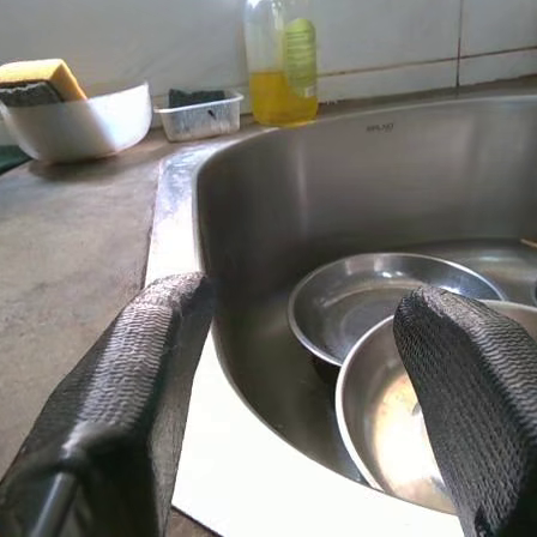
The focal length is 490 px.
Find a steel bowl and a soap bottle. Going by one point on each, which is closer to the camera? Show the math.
Steel bowl: at (381, 423), depth ≈ 29.7 cm
Soap bottle: at (281, 32), depth ≈ 46.4 cm
Comparison: 29.7 < 46.4
Closer to the camera: steel bowl
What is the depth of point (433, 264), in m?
0.484
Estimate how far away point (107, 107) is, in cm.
41.7
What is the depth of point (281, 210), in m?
0.489
